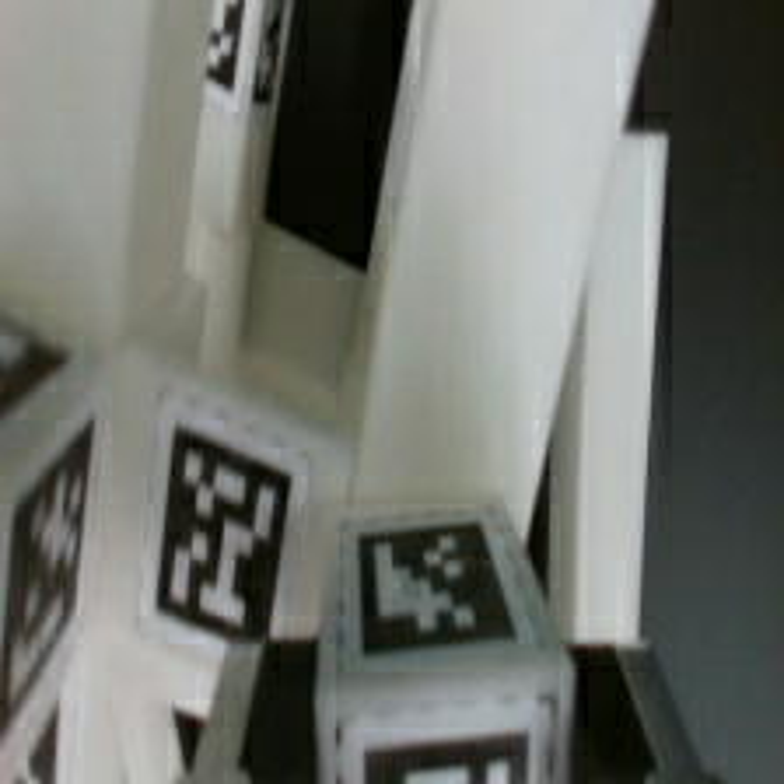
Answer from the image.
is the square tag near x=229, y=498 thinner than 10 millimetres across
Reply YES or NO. NO
